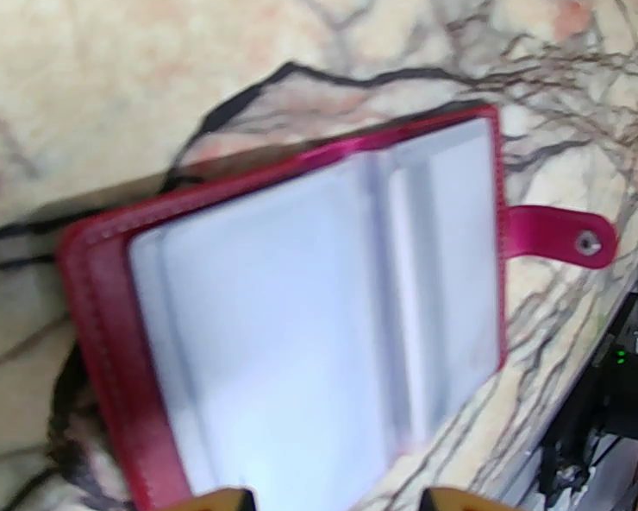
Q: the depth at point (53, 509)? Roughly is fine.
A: 0.10 metres
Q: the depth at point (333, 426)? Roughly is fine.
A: 0.14 metres
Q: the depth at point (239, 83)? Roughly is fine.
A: 0.12 metres
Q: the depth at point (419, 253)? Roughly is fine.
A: 0.16 metres
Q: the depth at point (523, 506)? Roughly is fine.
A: 0.30 metres
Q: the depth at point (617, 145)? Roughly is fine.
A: 0.34 metres
